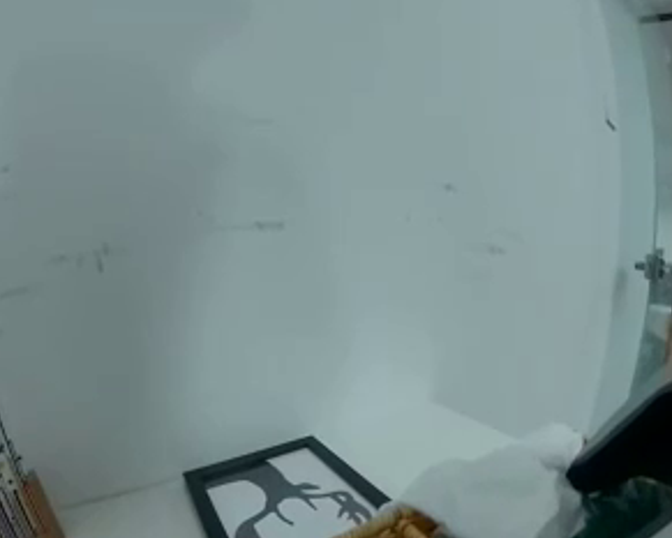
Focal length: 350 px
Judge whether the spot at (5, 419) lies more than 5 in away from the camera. Yes
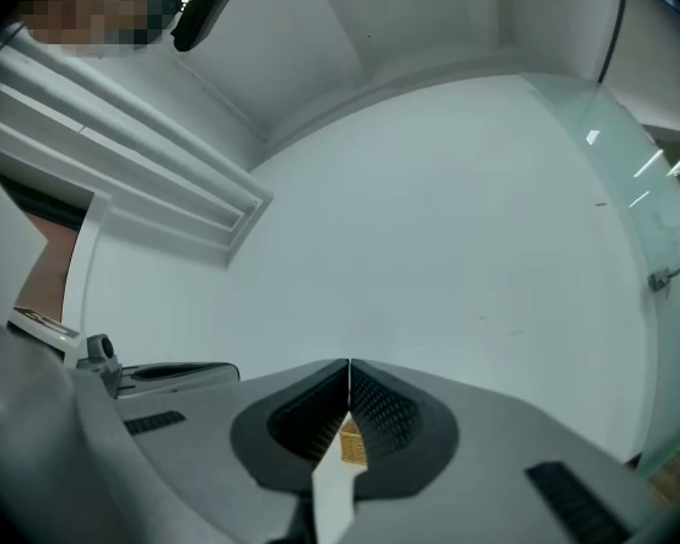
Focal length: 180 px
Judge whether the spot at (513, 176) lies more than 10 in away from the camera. Yes
